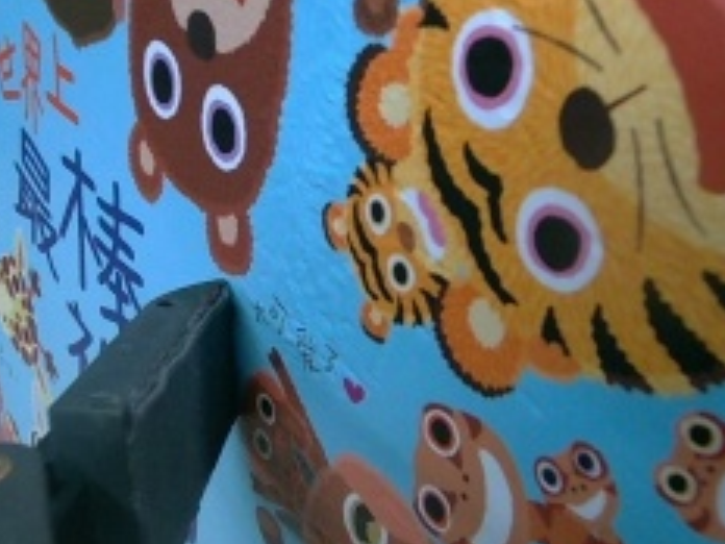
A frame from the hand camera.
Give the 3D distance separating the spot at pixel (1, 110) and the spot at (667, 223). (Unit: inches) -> 6.4
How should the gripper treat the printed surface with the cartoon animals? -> Gently, without scratching or creasing it.
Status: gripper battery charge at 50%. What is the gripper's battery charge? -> 50%.
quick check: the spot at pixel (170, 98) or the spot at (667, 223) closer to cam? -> spot at (667, 223)
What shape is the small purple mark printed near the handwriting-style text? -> It is shaped like a heart.
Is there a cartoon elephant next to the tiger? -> No, there isn't.
